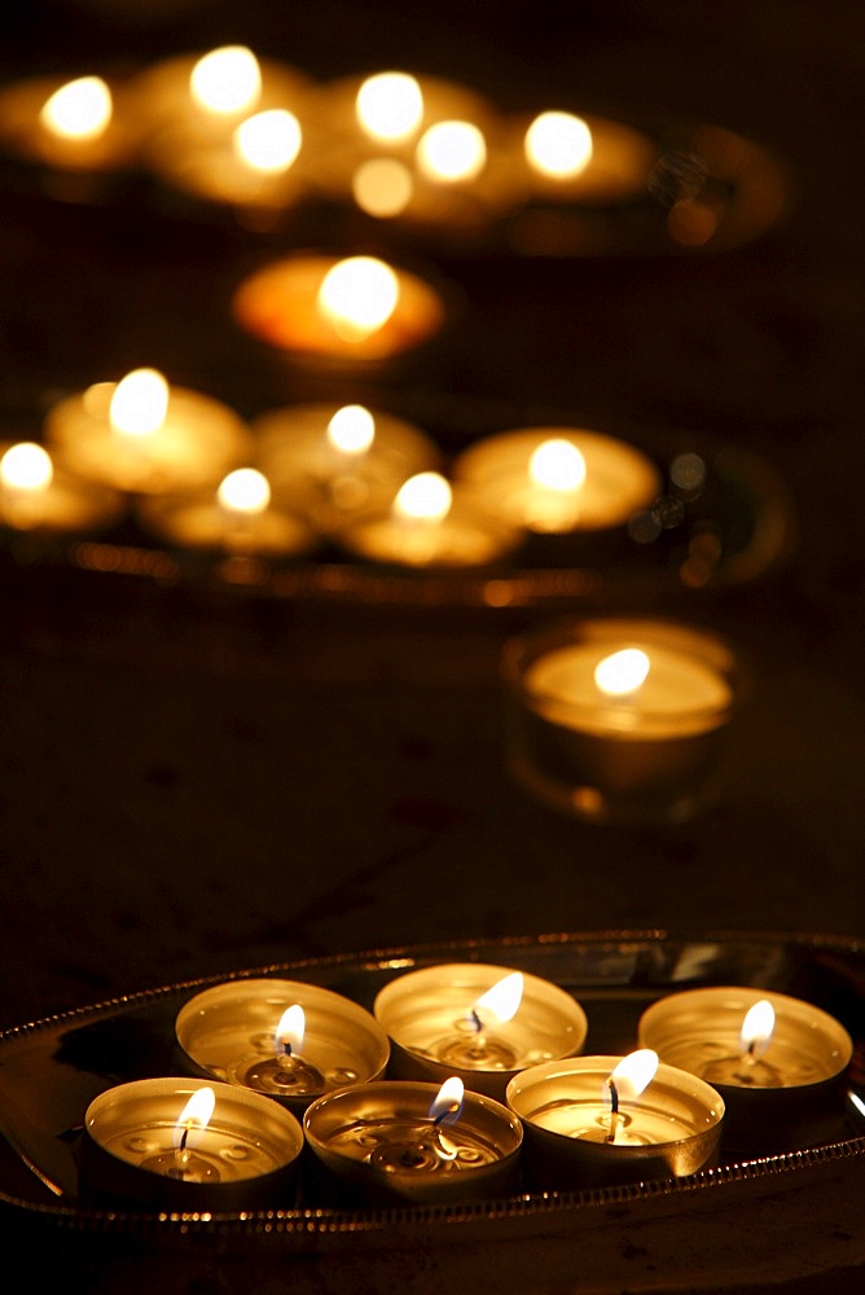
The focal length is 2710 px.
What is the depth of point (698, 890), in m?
0.50
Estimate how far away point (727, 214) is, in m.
0.71
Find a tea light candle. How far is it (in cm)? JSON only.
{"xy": [619, 718], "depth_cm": 49.2}
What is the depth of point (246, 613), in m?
0.53
